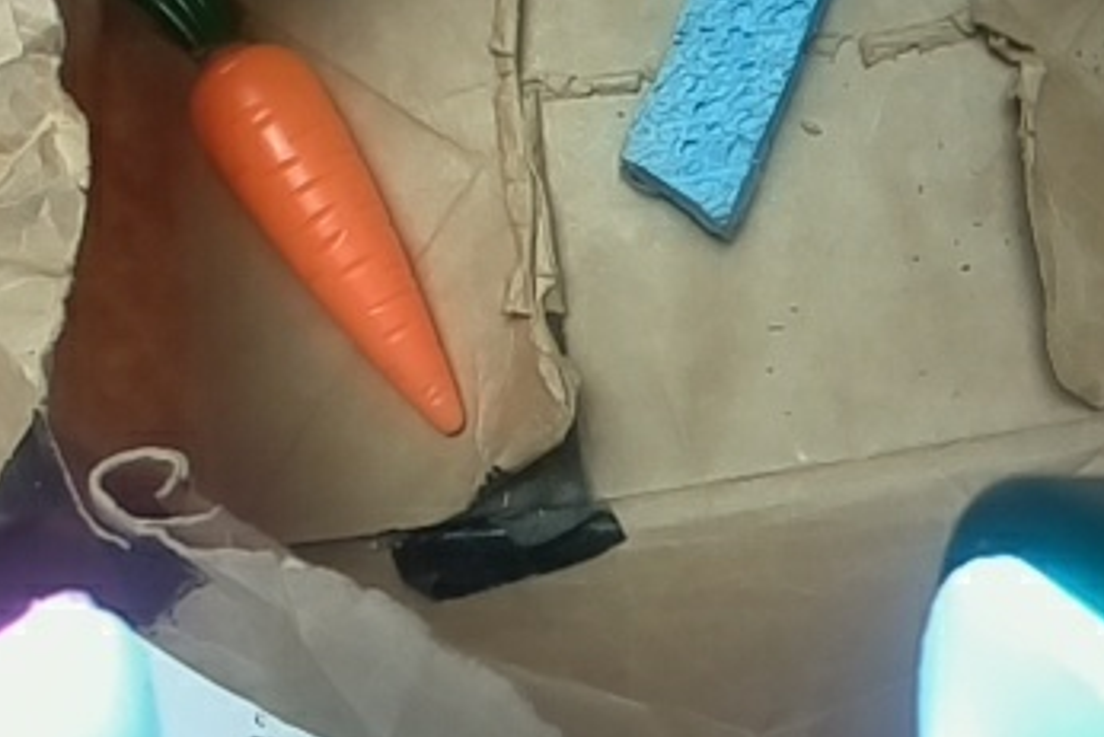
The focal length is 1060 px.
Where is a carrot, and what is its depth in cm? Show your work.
Pixel: (276, 138)
Opposite edges: (253, 219), (356, 150)
Span in pixels = √((356 − 253)² + (219 − 150)²) = 124 px
Physical span ≈ 2.7 cm
Depth = focal length × physical span / span in pixels = 1060 × 2.7 / 124 = 23.1 cm
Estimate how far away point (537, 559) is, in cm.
21.8
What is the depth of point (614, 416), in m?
0.230
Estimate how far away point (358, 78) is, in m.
0.243
